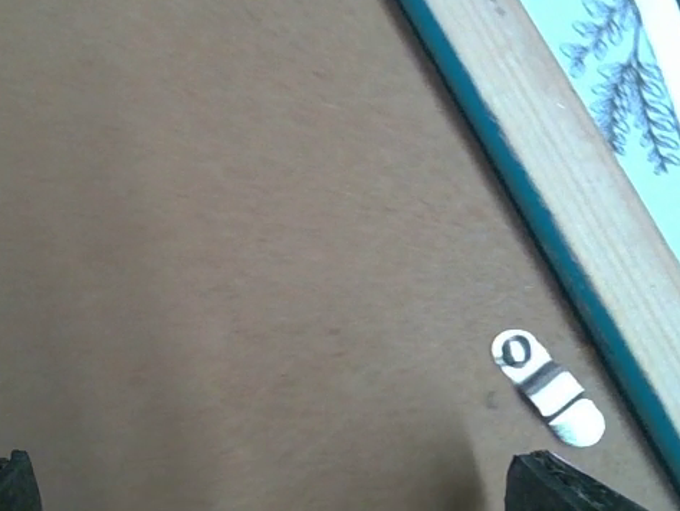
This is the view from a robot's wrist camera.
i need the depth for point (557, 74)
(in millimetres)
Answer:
About 134 millimetres.
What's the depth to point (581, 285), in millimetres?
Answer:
About 129 millimetres.
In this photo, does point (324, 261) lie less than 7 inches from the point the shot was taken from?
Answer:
Yes.
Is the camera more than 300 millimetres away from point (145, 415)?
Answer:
No.
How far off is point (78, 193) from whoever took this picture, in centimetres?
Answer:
About 12.3 centimetres.
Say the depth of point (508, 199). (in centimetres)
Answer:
About 13.1 centimetres.
